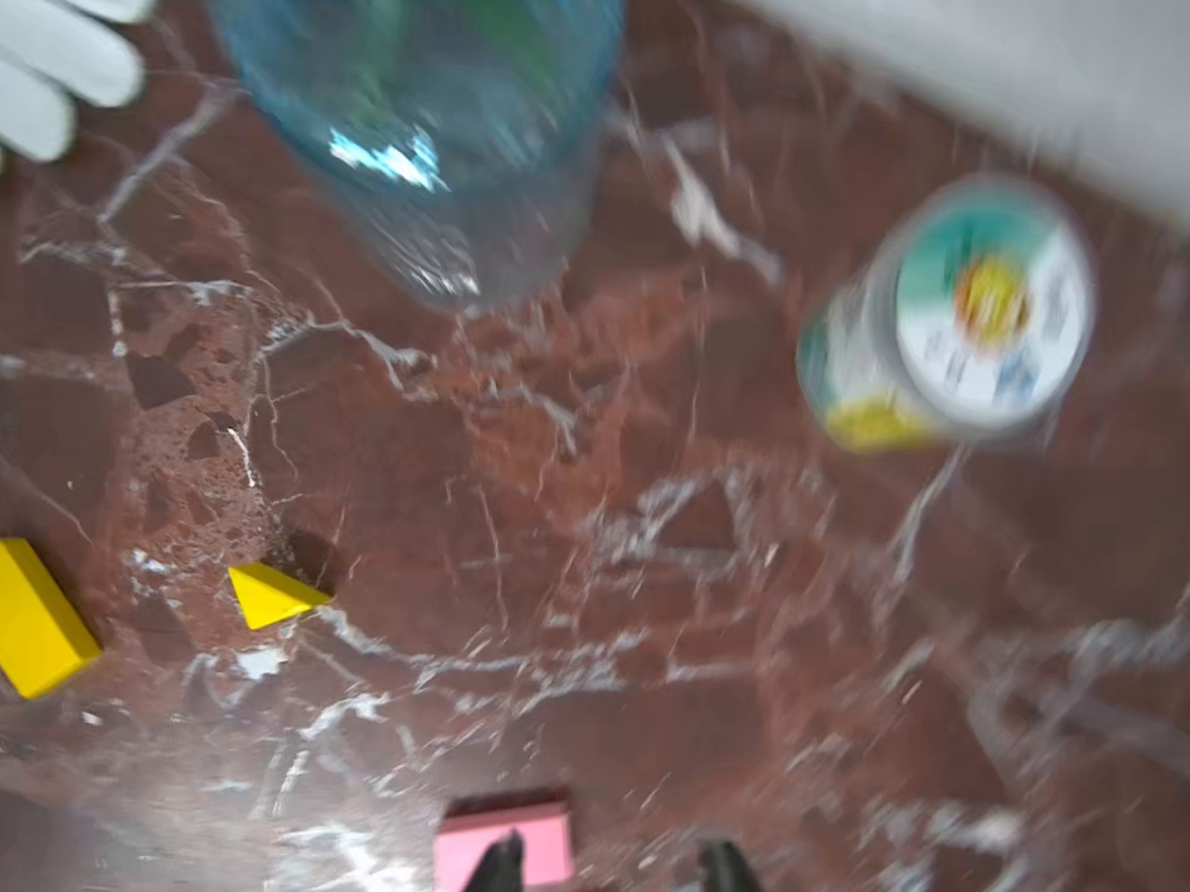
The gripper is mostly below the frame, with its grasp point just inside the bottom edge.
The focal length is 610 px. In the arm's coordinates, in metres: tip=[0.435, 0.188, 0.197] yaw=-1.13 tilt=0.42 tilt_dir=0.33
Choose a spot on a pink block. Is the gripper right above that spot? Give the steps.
Pink block: at (467, 834)
Going straight down, the gripper lands at: (594, 603)
Error right in the image ≈ -0.061 m
Error up in the image ≈ -0.101 m
Image right, in the arm's axes = (cos(yaw), sin(yaw)) = (cos(-1.13), sin(-1.13)) = (0.427, -0.904)
Image up, in the arm's axes = (-sin(yaw), cos(yaw)) = (0.904, 0.427)
Move = error right × image right + error up × image up = -0.061 × (0.427, -0.904) + (-0.101) × (0.904, 0.427) = (-0.117, 0.012) m
Goal = tip + move = (0.435, 0.188) + (-0.117, 0.012) = (0.318, 0.200) m
Length of the move = √((-0.117)² + 0.012²) = 0.118 m
Lined up (within 0.02 m)? 0.118 ≥ 0.02, so no
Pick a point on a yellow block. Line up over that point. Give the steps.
Yellow block: at (5, 590)
Going straight down, the gripper lands at: (594, 603)
Error right in the image ≈ -0.258 m
Error up in the image ≈ 0.010 m
Image right, in the arm's axes = (cos(yaw), sin(yaw)) = (cos(-1.13), sin(-1.13)) = (0.427, -0.904)
Image up, in the arm's axes = (-sin(yaw), cos(yaw)) = (0.904, 0.427)
Move = error right × image right + error up × image up = -0.258 × (0.427, -0.904) + 0.010 × (0.904, 0.427) = (-0.101, 0.238) m
Goal = tip + move = (0.435, 0.188) + (-0.101, 0.238) = (0.334, 0.426) m
Length of the move = √((-0.101)² + 0.238²) = 0.259 m
Lined up before moving (within 0.02 m)? 0.259 ≥ 0.02, so no
